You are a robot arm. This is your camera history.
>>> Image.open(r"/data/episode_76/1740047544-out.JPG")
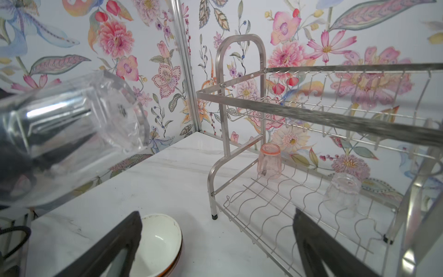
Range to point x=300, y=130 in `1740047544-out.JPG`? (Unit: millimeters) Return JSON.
{"value_mm": 563}
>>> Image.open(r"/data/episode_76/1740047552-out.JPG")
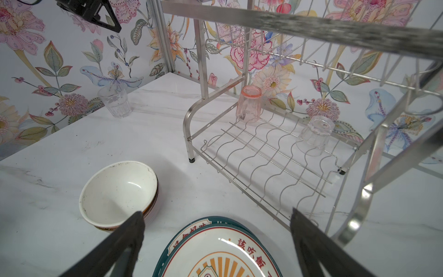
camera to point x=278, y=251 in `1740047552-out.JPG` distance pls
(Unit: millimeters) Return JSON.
{"value_mm": 288}
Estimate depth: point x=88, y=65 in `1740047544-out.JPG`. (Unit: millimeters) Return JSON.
{"value_mm": 567}
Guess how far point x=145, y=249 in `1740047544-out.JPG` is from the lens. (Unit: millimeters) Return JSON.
{"value_mm": 322}
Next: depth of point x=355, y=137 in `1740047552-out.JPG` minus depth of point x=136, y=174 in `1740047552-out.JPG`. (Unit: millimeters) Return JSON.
{"value_mm": 164}
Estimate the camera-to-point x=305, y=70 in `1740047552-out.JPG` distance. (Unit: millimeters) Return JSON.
{"value_mm": 484}
